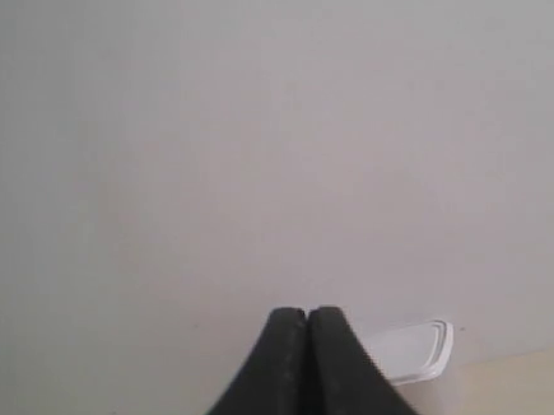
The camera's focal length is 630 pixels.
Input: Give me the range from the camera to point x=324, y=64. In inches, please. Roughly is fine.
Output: I'd say 26 inches.
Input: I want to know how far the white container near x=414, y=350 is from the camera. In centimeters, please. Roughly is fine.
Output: Approximately 68 centimeters.
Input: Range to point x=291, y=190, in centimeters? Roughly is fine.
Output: The depth is 72 centimeters.
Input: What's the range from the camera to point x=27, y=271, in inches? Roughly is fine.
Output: 34 inches.
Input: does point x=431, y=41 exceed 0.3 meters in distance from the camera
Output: Yes.
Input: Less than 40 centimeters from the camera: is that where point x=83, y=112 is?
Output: No.
